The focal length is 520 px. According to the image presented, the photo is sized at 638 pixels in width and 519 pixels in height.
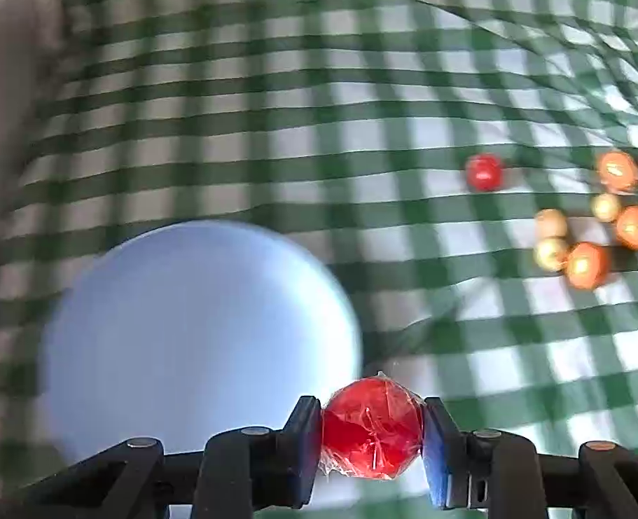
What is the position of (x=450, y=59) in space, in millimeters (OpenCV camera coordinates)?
(137, -216, 520)

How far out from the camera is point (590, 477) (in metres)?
0.078

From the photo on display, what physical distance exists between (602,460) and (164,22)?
591 mm

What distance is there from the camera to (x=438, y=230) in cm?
40.0

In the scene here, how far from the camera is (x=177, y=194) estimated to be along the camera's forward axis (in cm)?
40.7

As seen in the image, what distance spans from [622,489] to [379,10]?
54.5 cm

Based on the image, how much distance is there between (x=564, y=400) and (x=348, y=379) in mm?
152

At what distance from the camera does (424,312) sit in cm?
35.5

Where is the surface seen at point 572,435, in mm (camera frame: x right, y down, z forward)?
(167, 117, 303)

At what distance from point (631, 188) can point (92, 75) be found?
0.553m

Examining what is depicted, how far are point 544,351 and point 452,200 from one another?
0.145m

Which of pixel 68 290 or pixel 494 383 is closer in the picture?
pixel 494 383

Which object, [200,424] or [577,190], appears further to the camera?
[577,190]

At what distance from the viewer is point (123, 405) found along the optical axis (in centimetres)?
30.2

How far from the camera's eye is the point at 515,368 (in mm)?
332

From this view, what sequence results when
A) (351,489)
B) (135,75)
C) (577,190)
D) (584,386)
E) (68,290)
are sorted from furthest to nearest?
1. (135,75)
2. (577,190)
3. (68,290)
4. (584,386)
5. (351,489)

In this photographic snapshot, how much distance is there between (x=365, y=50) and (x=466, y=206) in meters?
0.220

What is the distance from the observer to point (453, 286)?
1.211ft

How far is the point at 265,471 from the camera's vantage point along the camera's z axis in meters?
0.097

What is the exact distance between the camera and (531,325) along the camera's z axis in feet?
1.154

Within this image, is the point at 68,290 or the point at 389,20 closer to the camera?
the point at 68,290

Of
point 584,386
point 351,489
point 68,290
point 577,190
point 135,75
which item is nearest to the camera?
point 351,489

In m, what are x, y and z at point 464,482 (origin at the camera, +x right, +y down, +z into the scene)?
(0.029, 0.045, 0.096)
